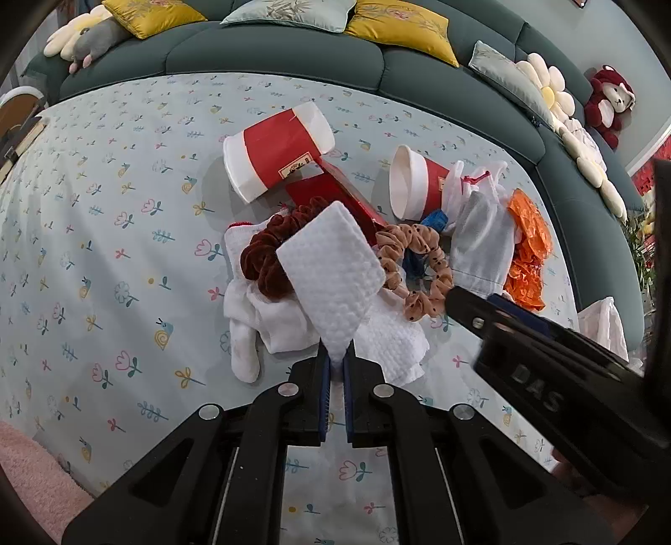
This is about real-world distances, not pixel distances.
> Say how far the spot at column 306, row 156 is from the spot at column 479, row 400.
That's roughly 24.3 centimeters.
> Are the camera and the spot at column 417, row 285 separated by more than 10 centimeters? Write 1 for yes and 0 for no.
1
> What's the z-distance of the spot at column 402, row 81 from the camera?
It's roughly 59.2 centimeters from the lens.
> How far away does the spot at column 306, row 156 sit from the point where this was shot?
It's 17.9 centimeters away.
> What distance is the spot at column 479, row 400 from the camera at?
Estimated at 17.7 centimeters.
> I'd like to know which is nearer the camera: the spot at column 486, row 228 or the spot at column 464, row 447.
The spot at column 464, row 447 is nearer the lens.
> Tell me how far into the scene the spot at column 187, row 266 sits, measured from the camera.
Depth: 17.0 centimeters.
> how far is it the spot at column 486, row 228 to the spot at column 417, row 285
It comes to 8.0 centimeters.
